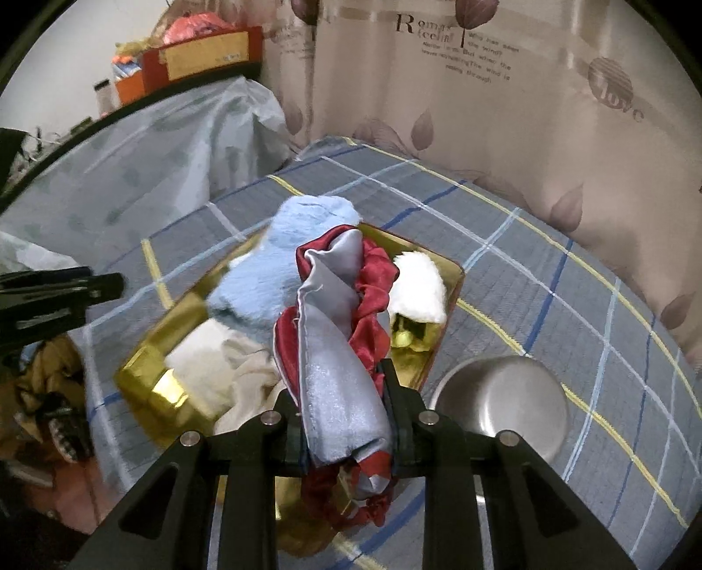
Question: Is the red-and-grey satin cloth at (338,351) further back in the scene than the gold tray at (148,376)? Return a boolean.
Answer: False

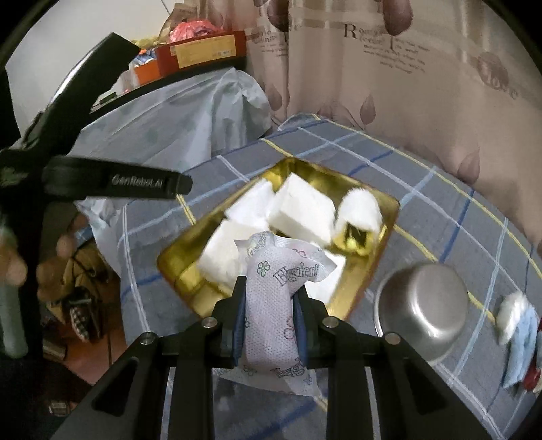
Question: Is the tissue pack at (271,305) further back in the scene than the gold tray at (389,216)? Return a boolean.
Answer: False

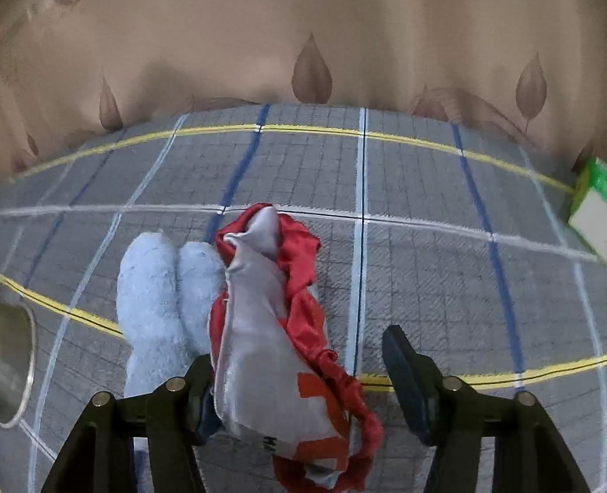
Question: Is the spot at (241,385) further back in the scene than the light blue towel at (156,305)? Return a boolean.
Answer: False

